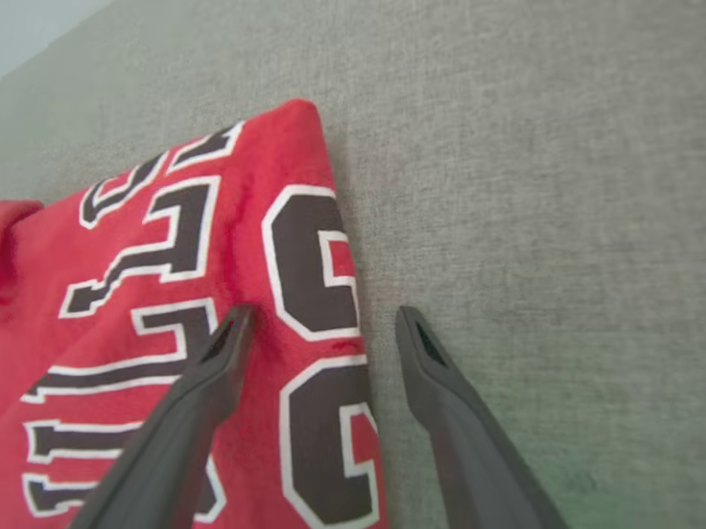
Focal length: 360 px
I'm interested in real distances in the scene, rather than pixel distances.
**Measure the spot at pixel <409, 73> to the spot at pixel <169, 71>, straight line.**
around 14.6 centimeters

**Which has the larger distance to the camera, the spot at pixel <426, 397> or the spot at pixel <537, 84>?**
the spot at pixel <537, 84>

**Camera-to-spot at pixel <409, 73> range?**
around 13.0 centimeters

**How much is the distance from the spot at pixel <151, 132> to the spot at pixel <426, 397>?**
around 19.0 centimeters

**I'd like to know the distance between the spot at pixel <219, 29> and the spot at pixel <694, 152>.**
around 20.8 centimeters

